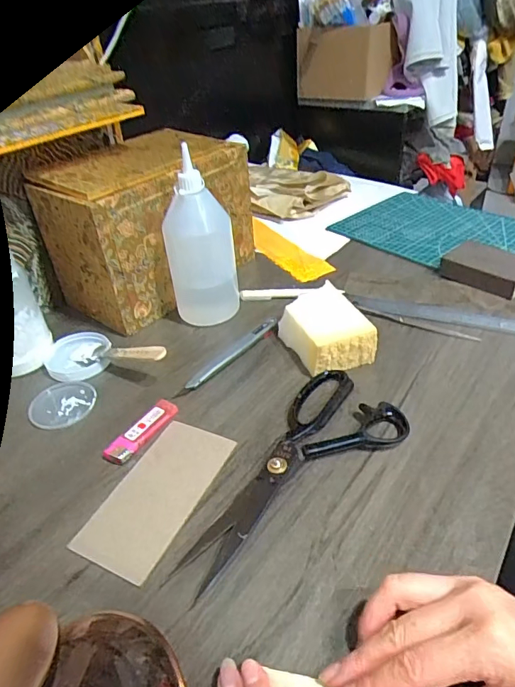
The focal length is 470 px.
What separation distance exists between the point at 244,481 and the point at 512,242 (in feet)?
1.816

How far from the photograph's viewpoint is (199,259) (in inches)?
20.85

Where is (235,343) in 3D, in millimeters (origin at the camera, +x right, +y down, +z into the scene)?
(-25, 0, 531)

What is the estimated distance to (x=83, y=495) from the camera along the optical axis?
1.273 ft

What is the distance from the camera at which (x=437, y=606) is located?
254 mm

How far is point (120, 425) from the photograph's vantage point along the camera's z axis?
450 mm

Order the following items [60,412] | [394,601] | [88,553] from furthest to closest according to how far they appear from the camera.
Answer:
[60,412]
[88,553]
[394,601]

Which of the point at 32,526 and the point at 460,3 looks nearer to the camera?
the point at 32,526

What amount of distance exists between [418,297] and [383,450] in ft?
0.842

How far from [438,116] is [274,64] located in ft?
1.417

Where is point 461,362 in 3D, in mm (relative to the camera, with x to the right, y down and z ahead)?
(215, 20, 496)

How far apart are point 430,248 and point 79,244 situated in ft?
1.593

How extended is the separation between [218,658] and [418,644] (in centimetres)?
12.1

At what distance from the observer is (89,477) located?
40.1 cm

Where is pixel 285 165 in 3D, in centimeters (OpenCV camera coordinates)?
(7.2, -45.5, 120.6)

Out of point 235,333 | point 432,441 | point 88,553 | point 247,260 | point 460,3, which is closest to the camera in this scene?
point 88,553

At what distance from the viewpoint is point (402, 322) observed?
55.3cm

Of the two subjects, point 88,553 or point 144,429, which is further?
point 144,429

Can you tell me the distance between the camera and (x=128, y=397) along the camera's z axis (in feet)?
1.571

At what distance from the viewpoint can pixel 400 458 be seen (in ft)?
1.304

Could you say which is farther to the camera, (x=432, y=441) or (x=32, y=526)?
(x=432, y=441)

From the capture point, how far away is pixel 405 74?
1153mm

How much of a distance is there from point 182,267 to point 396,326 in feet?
0.831
